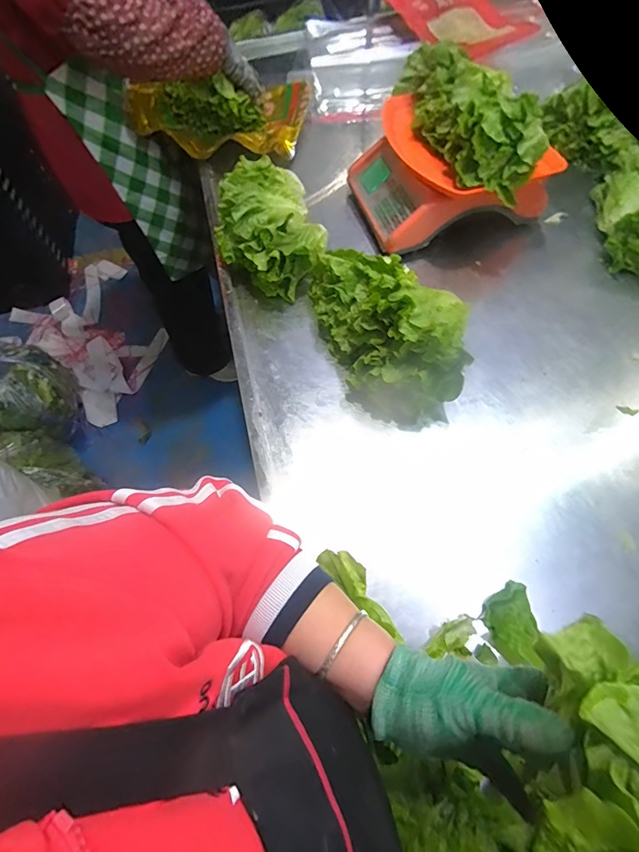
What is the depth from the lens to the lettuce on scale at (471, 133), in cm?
64.2
